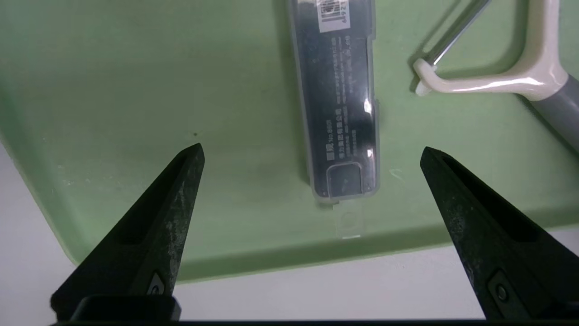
Query: I need the actual distance from the surface at (x=382, y=79) to the surface at (x=133, y=69), not the on-screen one.
Result: 12.1 centimeters
Query: For the log: distance between the surface at (x=308, y=136) and the surface at (x=268, y=226)?
Result: 6.5 centimeters
Query: How far back from the lens is the surface at (x=308, y=136)?
Result: 13.9 centimeters
Query: What distance is the surface at (x=215, y=303) from the camera at?
Result: 20.0 centimeters
Query: Checking: how far is the surface at (x=133, y=69) from my camera right now?
Result: 13.9 centimeters
Query: depth from camera for the surface at (x=382, y=79)
Result: 14.3 centimeters
Query: Depth reading at the surface at (x=398, y=227)?
Result: 17.7 centimeters
Query: what's the real distance the surface at (x=215, y=303) to the surface at (x=39, y=69)
Result: 16.9 centimeters
